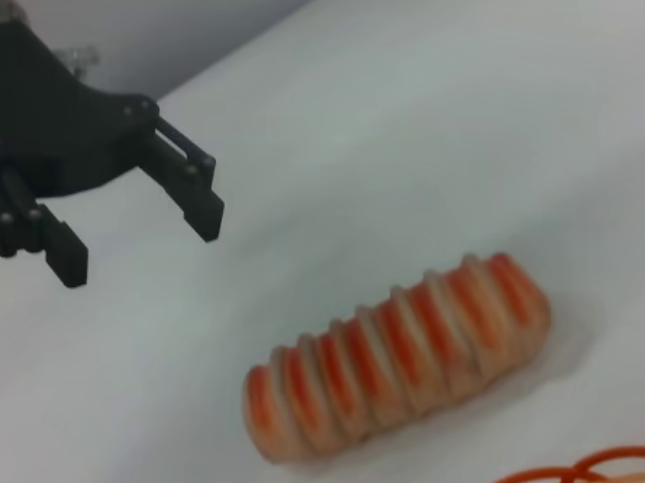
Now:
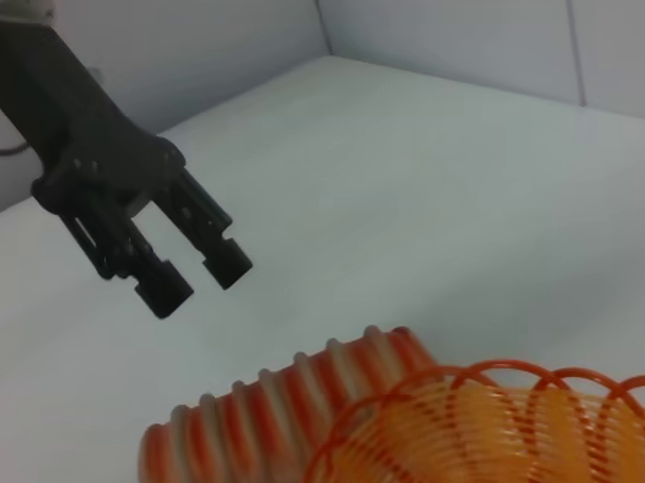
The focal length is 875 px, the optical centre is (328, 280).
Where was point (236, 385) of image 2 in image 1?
[334, 323]
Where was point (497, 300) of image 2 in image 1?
[605, 214]
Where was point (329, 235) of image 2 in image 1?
[420, 150]
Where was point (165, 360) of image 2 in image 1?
[261, 293]
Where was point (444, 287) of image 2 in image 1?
[545, 202]
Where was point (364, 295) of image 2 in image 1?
[460, 214]
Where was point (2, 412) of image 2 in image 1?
[109, 351]
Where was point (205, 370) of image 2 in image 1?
[301, 302]
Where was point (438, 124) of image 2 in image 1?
[531, 15]
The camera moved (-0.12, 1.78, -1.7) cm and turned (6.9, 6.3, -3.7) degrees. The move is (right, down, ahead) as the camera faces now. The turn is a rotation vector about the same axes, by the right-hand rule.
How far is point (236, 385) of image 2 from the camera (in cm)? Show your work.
Match in image 1: (334, 323)
Lens distortion: small
Without the rotation = (334, 323) rotated by (-6.9, -6.3, 3.7) degrees = (231, 428)
Shift in y = 428 - 385 = 43 px
Pixels from centre = 428 - 280 = 148 px
Depth = (focal length * move down - pixels from centre * move ahead) / shift = (875 * 1.78 - 148 * (-1.7)) / 43 = (1557.5 - (-251.6)) / 43 = 1809.1 / 43 = 42.1 cm
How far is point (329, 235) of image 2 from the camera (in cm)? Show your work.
Match in image 1: (420, 150)
Lens distortion: small
Without the rotation = (420, 150) rotated by (-6.9, -6.3, 3.7) degrees = (328, 260)
Shift in y = 260 - 235 = 25 px
Pixels from centre = 260 - 280 = -20 px
Depth = (focal length * move down - pixels from centre * move ahead) / shift = (875 * 1.78 - (-20) * (-1.7)) / 25 = (1557.5 - 34) / 25 = 1523.5 / 25 = 60.9 cm
